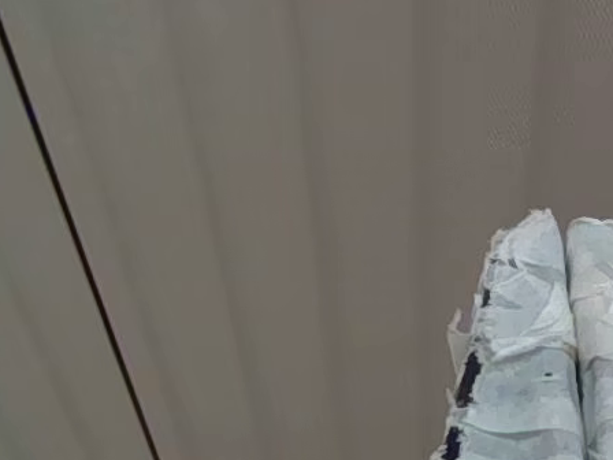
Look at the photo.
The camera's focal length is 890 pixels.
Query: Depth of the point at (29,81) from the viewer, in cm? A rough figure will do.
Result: 38cm.
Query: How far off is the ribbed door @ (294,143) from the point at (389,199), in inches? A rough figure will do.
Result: 2in.
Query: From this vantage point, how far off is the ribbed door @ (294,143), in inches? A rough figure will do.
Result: 14in.
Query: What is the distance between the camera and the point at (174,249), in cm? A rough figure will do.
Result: 42cm.
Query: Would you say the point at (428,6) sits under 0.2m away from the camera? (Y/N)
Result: N.
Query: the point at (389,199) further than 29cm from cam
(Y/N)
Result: Y.
